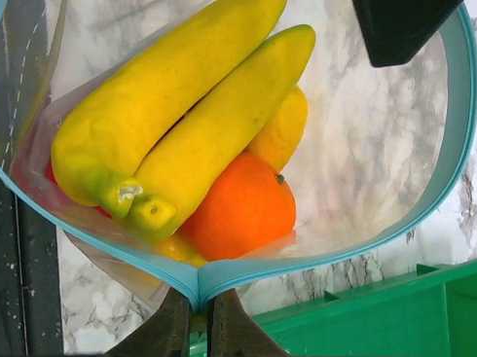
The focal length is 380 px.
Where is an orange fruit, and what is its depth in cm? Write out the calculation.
Pixel: (247, 209)
Opposite edges: (203, 257), (281, 176)
Size in pixels = √((281 − 203)² + (257 − 176)²) = 112 px
Physical size ≈ 6.6 cm
Distance from the camera = focal length × physical size / size in pixels = 380 × 6.6 / 112 = 22.4 cm
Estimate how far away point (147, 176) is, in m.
0.16
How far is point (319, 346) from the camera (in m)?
0.42
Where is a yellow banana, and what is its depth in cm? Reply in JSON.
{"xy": [180, 169], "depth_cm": 16.9}
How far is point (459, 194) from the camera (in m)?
0.46
